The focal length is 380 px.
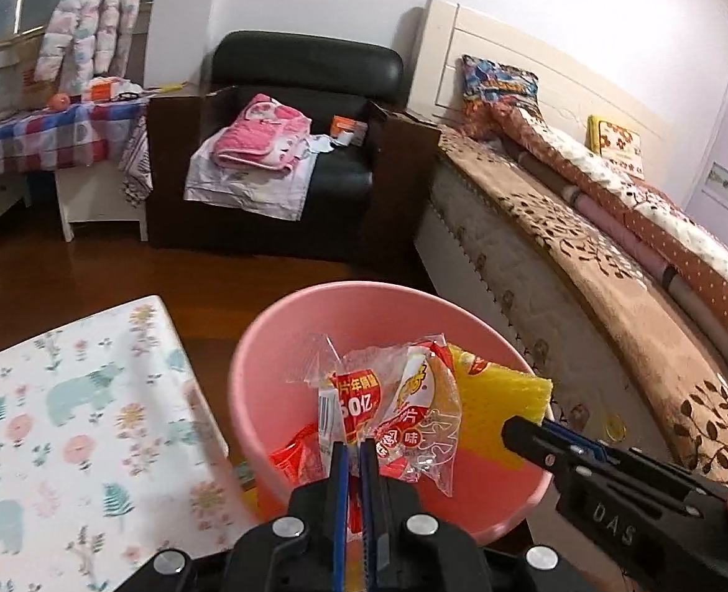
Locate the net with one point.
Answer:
(495, 408)

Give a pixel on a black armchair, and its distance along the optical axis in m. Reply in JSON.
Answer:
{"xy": [296, 140], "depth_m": 1.150}

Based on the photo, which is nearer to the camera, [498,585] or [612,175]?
[498,585]

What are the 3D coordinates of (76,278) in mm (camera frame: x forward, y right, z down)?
(1045, -973, -103)

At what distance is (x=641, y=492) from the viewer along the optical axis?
0.094 m

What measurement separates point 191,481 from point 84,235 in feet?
5.023

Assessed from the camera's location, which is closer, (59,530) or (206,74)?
(59,530)

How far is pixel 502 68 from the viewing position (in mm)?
1442

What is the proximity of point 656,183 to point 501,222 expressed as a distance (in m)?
2.026

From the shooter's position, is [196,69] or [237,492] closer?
[237,492]

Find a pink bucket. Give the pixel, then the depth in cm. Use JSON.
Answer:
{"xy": [259, 370], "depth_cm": 25.5}

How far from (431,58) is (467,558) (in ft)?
5.996

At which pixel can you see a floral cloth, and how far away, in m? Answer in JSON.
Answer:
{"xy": [66, 433], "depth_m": 0.186}

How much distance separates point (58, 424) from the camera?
18.8cm

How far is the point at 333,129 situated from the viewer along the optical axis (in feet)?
4.475

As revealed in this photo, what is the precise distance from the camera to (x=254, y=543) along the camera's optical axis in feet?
0.208

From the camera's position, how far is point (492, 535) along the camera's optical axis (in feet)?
0.539

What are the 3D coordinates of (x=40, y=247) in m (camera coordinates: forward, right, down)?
(1.145, -1.304, -0.264)

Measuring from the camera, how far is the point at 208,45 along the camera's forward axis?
135.4 cm

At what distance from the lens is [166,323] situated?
284 millimetres

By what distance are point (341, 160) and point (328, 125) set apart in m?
0.314
